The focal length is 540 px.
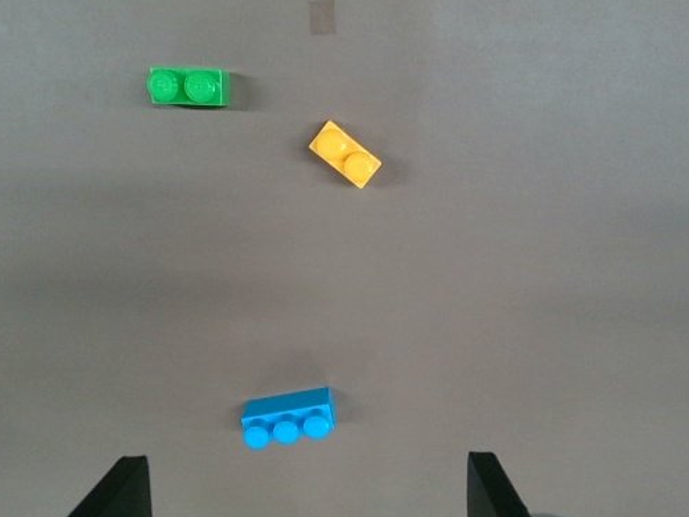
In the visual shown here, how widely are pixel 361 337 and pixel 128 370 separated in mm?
258

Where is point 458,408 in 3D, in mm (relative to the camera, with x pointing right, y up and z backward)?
(128, -169, -603)

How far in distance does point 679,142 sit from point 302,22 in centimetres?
38.6

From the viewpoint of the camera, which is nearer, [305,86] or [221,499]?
[305,86]

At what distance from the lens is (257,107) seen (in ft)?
1.694

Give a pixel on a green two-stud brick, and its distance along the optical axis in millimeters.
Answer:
(189, 86), 464 millimeters

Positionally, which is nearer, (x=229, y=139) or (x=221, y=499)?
(x=229, y=139)

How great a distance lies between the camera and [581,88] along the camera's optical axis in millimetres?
514

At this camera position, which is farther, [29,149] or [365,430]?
[365,430]

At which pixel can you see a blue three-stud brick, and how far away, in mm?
(289, 417), 552 mm

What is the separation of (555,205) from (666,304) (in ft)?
0.557

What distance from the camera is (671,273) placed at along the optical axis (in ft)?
1.849

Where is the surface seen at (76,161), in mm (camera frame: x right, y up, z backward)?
(-263, 96, -527)

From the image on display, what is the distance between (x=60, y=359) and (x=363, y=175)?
1.275 ft

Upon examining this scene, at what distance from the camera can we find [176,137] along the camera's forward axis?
1.714 feet

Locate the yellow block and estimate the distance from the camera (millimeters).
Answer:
[344, 155], 493 millimeters

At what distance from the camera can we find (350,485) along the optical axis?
24.77 inches

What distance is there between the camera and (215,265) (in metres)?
0.556

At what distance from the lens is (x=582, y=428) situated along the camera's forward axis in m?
0.612

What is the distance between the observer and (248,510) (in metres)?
0.637
